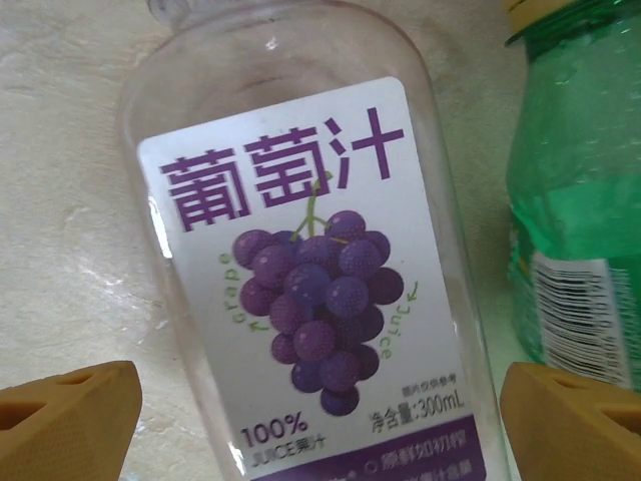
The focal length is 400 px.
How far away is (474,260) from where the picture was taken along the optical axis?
12.2 cm

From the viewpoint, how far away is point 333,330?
0.269ft

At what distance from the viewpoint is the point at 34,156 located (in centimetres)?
11.2

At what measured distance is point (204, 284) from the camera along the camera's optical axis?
7.9 centimetres

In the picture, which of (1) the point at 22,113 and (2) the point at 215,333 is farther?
(1) the point at 22,113

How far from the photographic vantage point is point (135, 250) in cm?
11.7

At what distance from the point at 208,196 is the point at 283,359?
3.7 centimetres

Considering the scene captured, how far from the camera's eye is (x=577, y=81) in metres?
0.082

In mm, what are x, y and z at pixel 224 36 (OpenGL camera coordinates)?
(-20, 43, -84)

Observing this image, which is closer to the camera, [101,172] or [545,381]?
[545,381]

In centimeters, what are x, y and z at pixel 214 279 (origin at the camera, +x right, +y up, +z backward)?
(-2.1, -0.8, -7.9)

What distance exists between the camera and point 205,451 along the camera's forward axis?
12.8 centimetres

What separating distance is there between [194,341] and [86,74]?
0.082 metres

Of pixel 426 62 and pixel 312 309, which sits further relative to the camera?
pixel 426 62

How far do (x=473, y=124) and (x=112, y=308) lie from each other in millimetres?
122

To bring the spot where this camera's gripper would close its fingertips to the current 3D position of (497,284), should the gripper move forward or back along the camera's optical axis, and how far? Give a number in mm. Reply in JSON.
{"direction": "forward", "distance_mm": 30}

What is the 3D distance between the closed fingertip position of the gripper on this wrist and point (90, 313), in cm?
7.5

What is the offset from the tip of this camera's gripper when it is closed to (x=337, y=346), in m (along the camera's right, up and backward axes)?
(0.003, 0.011, 0.011)

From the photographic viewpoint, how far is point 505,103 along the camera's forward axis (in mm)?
117

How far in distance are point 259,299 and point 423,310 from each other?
34 millimetres

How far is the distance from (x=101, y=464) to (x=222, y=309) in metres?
0.040

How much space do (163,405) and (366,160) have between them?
4.01 inches

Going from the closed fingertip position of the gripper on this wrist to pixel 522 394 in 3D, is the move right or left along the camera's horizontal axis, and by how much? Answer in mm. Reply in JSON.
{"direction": "right", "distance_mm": 43}

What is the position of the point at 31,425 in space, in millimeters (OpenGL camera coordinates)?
(-46, -30, -63)

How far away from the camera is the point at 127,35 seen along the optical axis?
0.109 meters
